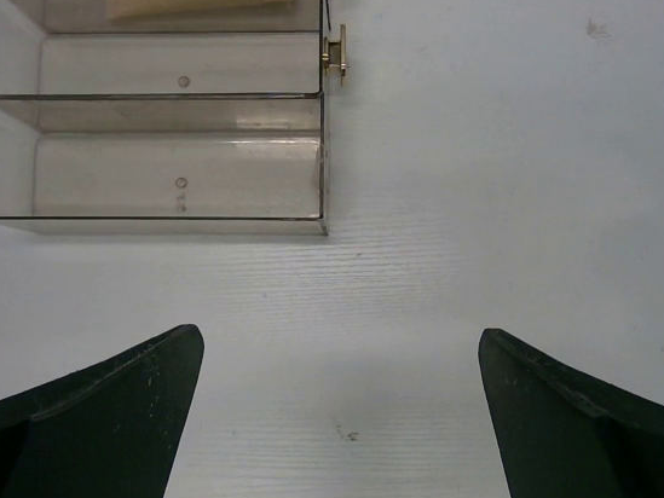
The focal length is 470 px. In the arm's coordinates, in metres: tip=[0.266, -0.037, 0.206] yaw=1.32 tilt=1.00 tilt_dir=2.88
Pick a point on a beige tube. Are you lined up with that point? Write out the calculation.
Beige tube: pixel (136, 5)
Where the gripper would land if lowered straight down: (346, 336)
Offset right in the image ≈ -0.155 m
Offset up in the image ≈ 0.237 m
Image right, in the arm's axes = (cos(yaw), sin(yaw)) = (cos(1.32), sin(1.32)) = (0.248, 0.969)
Image up, in the arm's axes = (-sin(yaw), cos(yaw)) = (-0.969, 0.248)
Move = offset right * image right + offset up * image up = -0.155 * (0.248, 0.969) + 0.237 * (-0.969, 0.248) = (-0.268, -0.091) m
New position = tip + move = (0.266, -0.037) + (-0.268, -0.091) = (-0.002, -0.128) m
Length of the move = sqrt((-0.268)^2 + (-0.091)^2) = 0.283 m
Lined up (within 0.02 m)? 0.283 >= 0.02, so no
